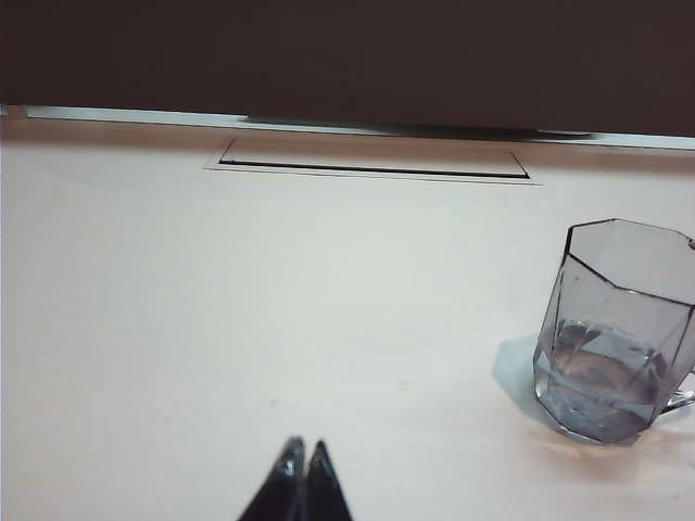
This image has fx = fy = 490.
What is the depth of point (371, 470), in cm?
25.4
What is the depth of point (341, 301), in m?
0.375
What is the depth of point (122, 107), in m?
0.690
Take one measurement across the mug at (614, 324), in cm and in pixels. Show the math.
True span: about 12.2 cm
Endpoints: (614, 219), (614, 443)
Apparent span = 443 - 219 = 224 px
